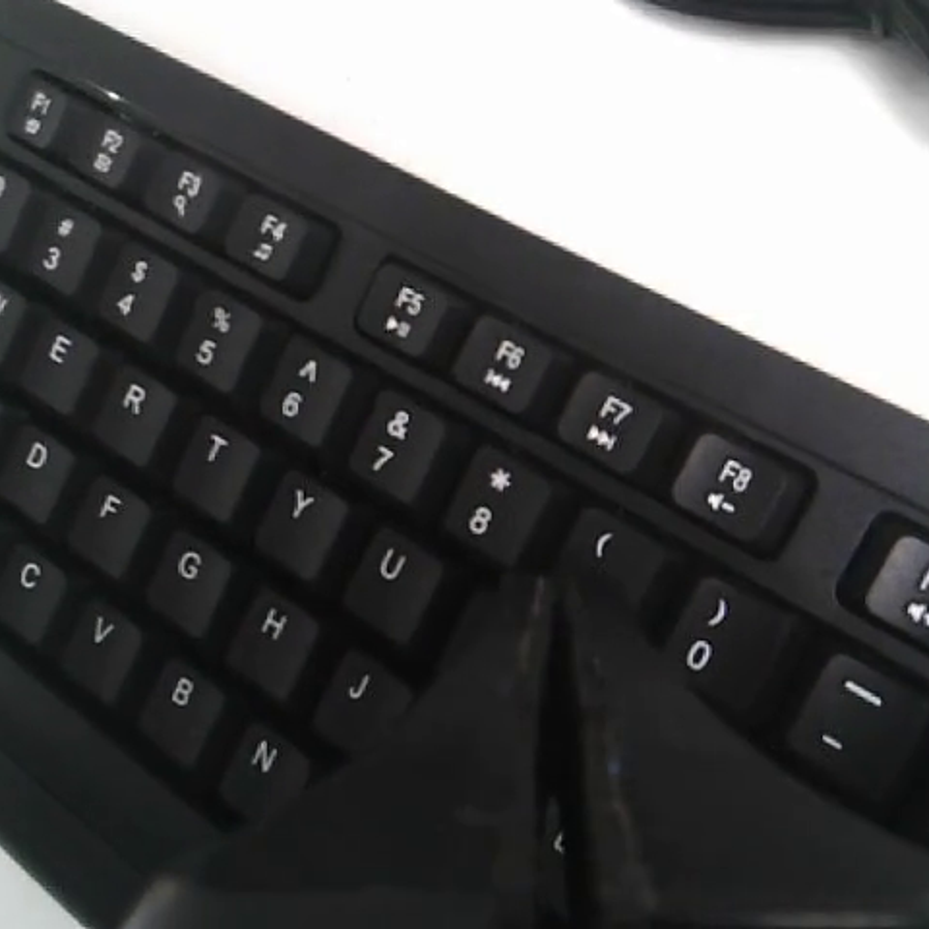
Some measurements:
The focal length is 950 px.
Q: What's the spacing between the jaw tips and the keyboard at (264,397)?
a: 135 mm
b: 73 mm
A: b
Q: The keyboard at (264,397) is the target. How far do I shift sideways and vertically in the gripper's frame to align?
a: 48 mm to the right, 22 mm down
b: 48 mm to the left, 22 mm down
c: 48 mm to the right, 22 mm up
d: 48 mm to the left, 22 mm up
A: d
